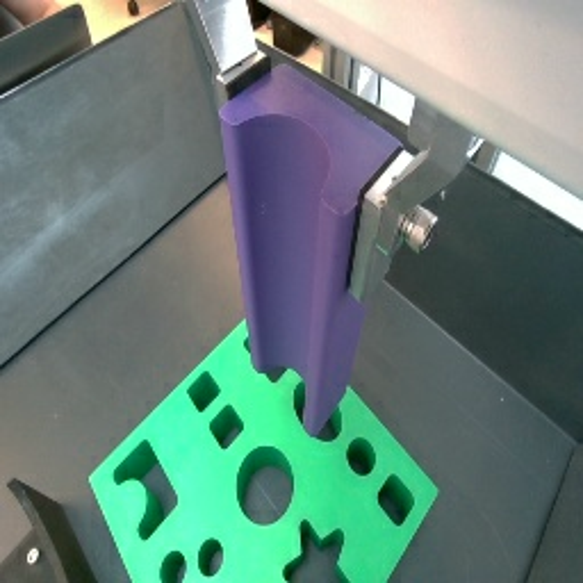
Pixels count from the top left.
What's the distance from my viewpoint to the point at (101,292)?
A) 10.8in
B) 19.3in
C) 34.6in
B
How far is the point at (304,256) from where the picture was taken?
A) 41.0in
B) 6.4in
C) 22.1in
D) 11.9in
B
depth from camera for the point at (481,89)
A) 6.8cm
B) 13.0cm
A
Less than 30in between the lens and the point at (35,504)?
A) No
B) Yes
B
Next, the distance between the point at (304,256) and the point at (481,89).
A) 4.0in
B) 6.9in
A
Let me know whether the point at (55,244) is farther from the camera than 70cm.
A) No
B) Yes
A
